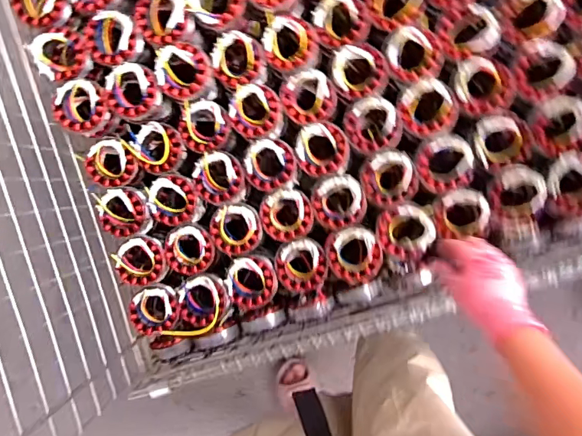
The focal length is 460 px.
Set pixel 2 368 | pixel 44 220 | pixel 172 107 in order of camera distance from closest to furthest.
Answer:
1. pixel 2 368
2. pixel 44 220
3. pixel 172 107

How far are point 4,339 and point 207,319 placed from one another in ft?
1.14

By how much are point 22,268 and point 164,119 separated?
1.198 ft

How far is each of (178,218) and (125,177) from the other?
0.383ft

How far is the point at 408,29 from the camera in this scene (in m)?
0.75

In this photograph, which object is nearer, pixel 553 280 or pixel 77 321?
pixel 77 321

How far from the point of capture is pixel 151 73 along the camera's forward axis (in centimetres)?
73.6

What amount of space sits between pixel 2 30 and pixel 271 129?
1.429 feet

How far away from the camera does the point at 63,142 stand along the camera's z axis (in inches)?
29.14

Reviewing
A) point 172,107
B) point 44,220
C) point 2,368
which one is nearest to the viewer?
point 2,368

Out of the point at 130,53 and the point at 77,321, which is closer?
the point at 77,321

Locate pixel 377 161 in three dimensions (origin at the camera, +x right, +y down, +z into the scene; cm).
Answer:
(13.6, -9.0, 75.5)

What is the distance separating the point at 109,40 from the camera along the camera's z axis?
0.74 m

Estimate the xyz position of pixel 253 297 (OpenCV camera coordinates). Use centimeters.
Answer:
(-6.5, 13.6, 78.4)

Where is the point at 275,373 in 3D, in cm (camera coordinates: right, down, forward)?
(-4.2, 40.3, 120.2)

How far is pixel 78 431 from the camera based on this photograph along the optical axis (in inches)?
22.88

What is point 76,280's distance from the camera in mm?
663

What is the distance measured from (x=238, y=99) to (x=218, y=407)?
855 mm

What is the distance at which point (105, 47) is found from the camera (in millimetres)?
734

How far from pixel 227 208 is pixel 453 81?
1.355ft

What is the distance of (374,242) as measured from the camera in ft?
2.50

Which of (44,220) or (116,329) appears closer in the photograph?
(44,220)

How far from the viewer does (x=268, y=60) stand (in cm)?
77.1
